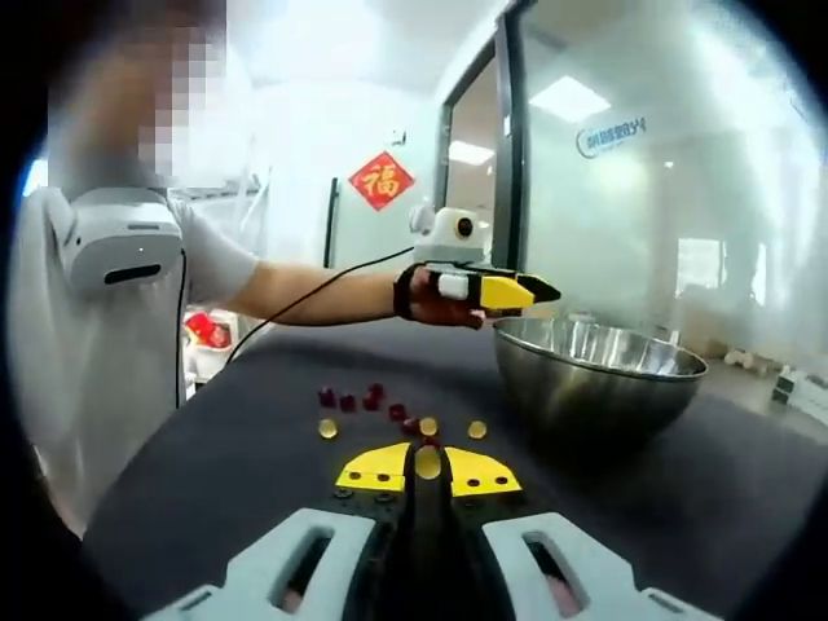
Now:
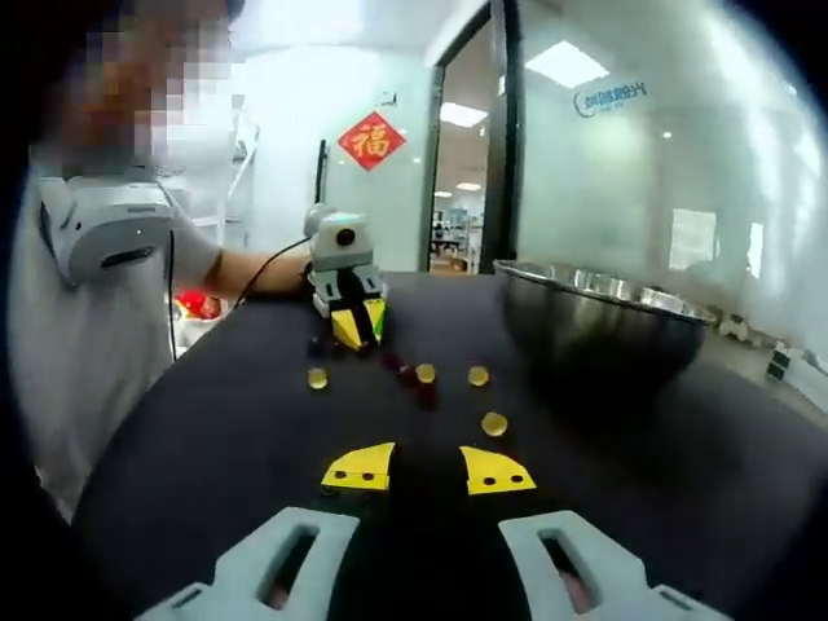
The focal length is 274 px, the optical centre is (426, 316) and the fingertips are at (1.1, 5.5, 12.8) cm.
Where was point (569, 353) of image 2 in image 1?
[561, 414]
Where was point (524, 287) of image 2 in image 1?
[520, 353]
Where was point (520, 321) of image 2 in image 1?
[516, 383]
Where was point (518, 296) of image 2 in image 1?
[514, 362]
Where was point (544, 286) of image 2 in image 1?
[538, 355]
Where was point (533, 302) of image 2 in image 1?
[528, 368]
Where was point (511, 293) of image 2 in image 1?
[508, 357]
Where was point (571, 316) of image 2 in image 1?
[563, 383]
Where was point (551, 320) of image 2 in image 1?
[544, 383]
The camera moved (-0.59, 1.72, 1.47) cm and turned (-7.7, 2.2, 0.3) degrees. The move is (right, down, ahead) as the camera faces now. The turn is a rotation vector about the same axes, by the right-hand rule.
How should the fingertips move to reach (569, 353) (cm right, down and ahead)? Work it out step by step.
Same point in image 1: (561, 414)
Lens distortion: too large to triangulate
Depth ≈ 14.8 cm
Right of the camera ≈ 8.6 cm
Down from the camera ≈ 2.2 cm
Offset = (right, down, depth) − fingertips = (8.6, 2.2, 14.8) − (1.1, 5.5, 12.8) = (7.5, -3.3, 2.0) cm
Would the fingertips close on that exact spot? no
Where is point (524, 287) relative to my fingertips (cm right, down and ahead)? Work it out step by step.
Same point in image 1: (520, 353)
Lens distortion: too large to triangulate
Depth ≈ 16.1 cm
Right of the camera ≈ 6.1 cm
Down from the camera ≈ -1.8 cm
Offset = (right, down, depth) − fingertips = (6.1, -1.8, 16.1) − (1.1, 5.5, 12.8) = (5.0, -7.3, 3.3) cm
Would the fingertips close on that exact spot? no
